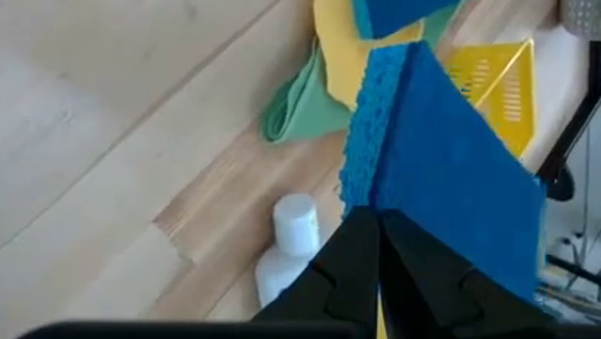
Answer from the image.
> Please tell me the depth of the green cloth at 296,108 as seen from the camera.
About 25.9 centimeters.
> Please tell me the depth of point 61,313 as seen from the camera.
About 23.0 centimeters.
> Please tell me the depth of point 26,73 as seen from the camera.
About 18.5 centimeters.
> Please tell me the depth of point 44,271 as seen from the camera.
About 21.8 centimeters.
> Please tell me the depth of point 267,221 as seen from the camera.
About 30.2 centimeters.
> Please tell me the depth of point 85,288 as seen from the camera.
About 23.3 centimeters.
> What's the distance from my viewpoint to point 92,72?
About 20.1 centimeters.
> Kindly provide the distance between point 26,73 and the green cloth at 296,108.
About 12.5 centimeters.
